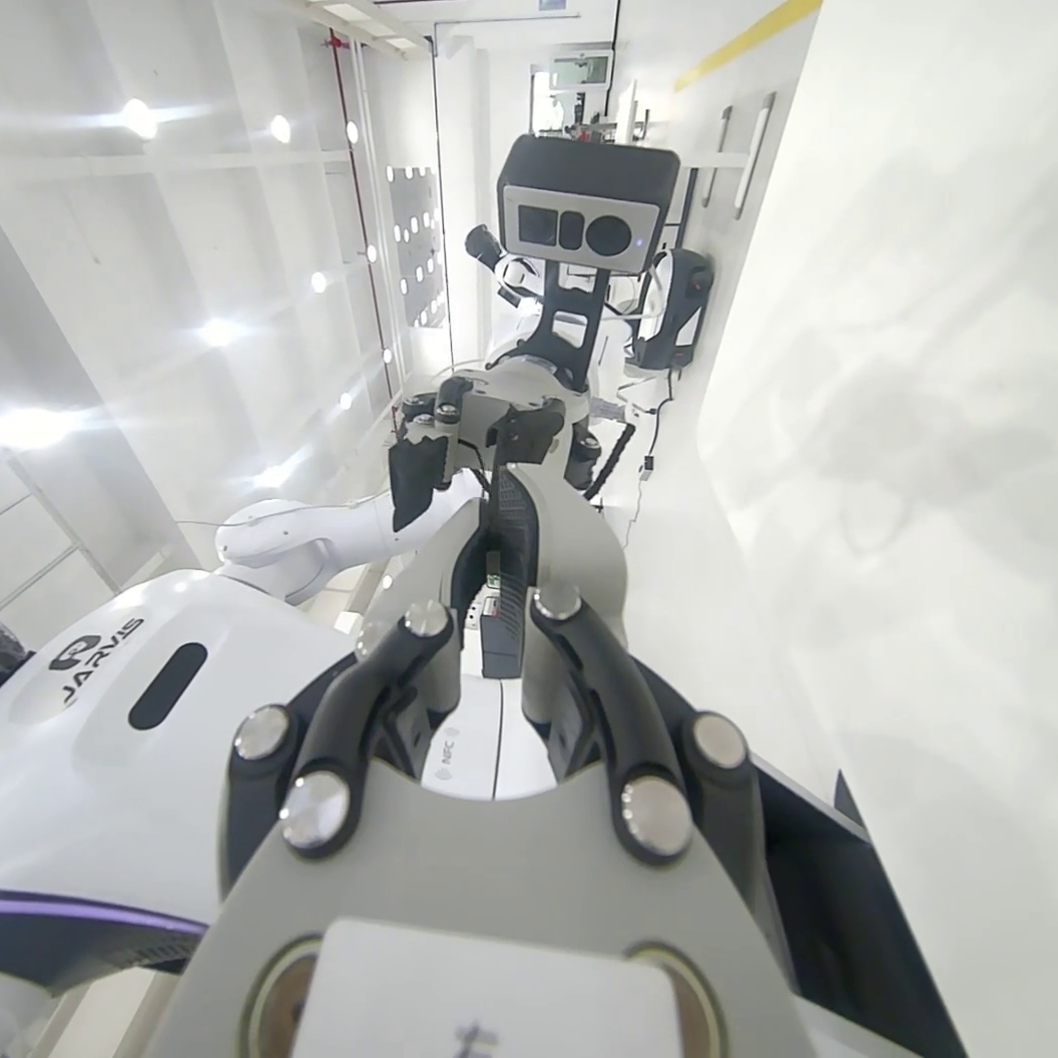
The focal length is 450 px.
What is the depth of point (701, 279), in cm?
251.6
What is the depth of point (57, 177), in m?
3.205
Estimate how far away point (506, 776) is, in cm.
34.5
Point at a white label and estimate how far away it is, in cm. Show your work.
Location: (392, 990)
Opposite edges: (312, 988), (671, 988)
Apparent size = 671 - 312 = 359 px
Actual size ≈ 3.6 cm
Depth = focal length · actual size / apparent size = 450 · 3.6 / 359 = 4.5 cm
